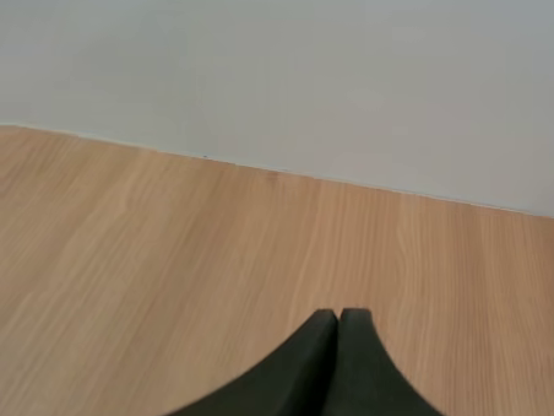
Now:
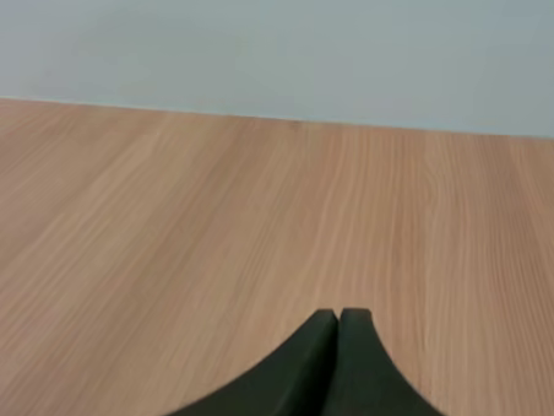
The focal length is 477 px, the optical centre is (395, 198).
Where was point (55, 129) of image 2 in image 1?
[24, 165]
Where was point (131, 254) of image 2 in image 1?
[103, 346]
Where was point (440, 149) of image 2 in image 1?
[413, 219]
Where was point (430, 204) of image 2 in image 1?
[396, 294]
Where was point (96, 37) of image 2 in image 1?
[68, 72]
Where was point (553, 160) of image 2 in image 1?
[519, 240]
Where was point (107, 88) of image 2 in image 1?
[79, 119]
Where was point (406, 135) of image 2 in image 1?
[381, 198]
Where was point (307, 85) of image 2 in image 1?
[287, 140]
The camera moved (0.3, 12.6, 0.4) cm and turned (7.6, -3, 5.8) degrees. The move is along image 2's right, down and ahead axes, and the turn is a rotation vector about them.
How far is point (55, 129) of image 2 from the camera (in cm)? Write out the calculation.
Match in image 1: (24, 165)
Lens distortion: small
Corrected for the turn = (24, 165) rotated by (-7.6, 3, -5.8) degrees = (63, 264)
Disparity in y = 264 − 129 = 135 px
Pixels from centre = 264 − 198 = 66 px
Depth = (focal length × move down − pixels from centre × move ahead) ÷ disparity = (477 × 12.6 − 66 × 0.4) ÷ 135 = (6010.2 − 26.4) ÷ 135 = 5983.8 ÷ 135 = 44.3 cm
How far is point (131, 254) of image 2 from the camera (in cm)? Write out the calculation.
Match in image 1: (103, 346)
Lens distortion: small
Corrected for the turn = (103, 346) rotated by (-7.6, 3, -5.8) degrees = (141, 442)
Disparity in y = 442 − 254 = 188 px
Pixels from centre = 442 − 198 = 244 px
Depth = (focal length × move down − pixels from centre × move ahead) ÷ disparity = (477 × 12.6 − 244 × 0.4) ÷ 188 = (6010.2 − 97.6) ÷ 188 = 5912.6 ÷ 188 = 31.5 cm
